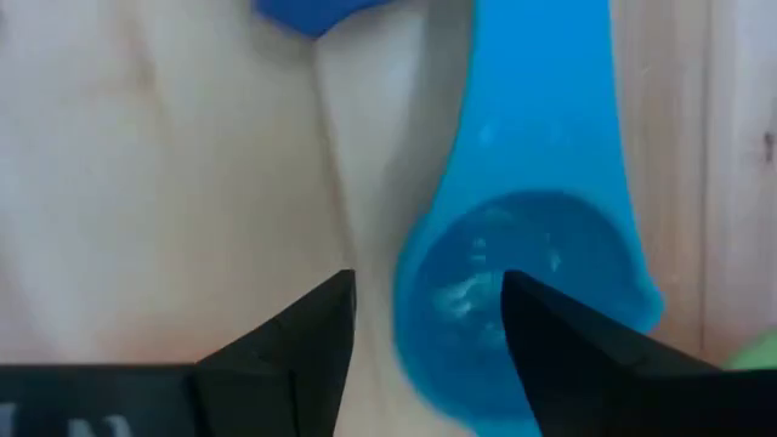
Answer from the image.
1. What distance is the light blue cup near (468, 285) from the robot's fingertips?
About 0.9 cm straight-line.
